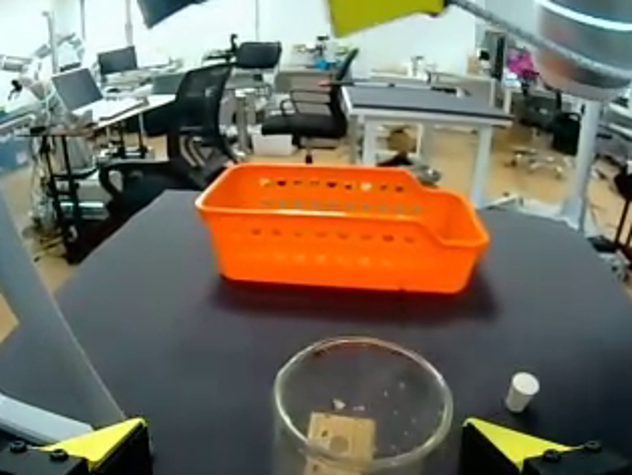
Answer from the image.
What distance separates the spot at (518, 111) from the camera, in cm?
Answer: Maybe 431.2 cm.
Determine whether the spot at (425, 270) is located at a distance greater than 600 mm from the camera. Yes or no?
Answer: No.
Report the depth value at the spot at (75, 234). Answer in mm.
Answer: Depth: 2132 mm.
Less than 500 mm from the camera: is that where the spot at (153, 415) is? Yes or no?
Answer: Yes.
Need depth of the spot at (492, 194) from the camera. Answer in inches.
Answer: 117.5 in, roughly.
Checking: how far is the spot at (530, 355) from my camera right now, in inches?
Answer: It's roughly 13.5 in from the lens.
